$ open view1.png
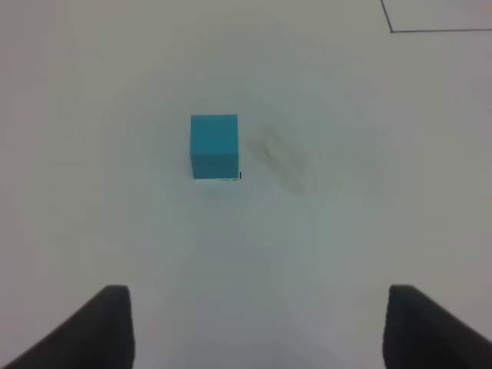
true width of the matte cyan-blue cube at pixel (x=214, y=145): 3.9 centimeters
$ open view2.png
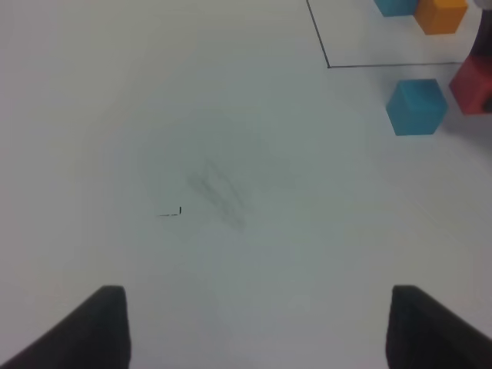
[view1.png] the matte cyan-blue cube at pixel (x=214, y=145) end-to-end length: 5.6 centimeters
